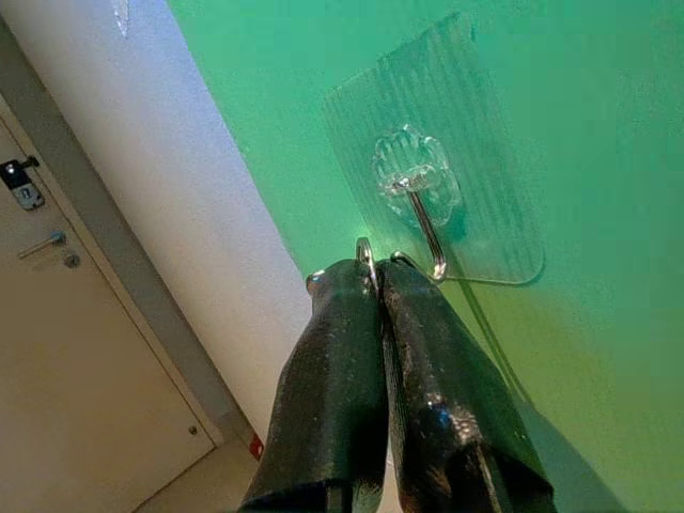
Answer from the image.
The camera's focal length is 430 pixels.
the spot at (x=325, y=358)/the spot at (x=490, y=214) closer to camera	The spot at (x=325, y=358).
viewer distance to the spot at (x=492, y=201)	8.7 centimeters.
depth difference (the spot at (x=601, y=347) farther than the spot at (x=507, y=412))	2.0 centimeters.
